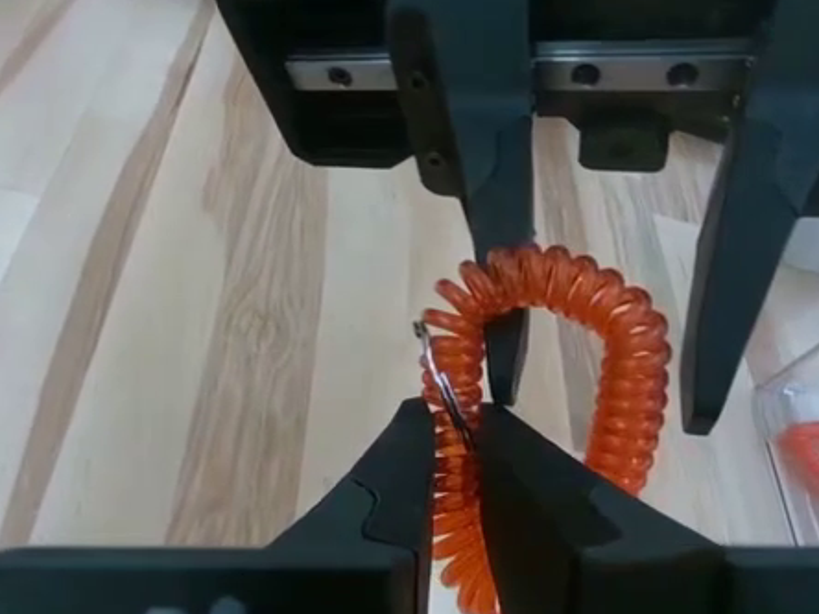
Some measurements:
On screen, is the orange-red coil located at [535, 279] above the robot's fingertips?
yes
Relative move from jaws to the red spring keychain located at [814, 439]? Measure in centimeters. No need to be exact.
23 to the right, 13 down, 20 forward
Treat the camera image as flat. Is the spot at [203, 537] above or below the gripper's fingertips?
below
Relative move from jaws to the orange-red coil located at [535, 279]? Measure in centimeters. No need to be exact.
1 to the right, 3 up, 0 forward
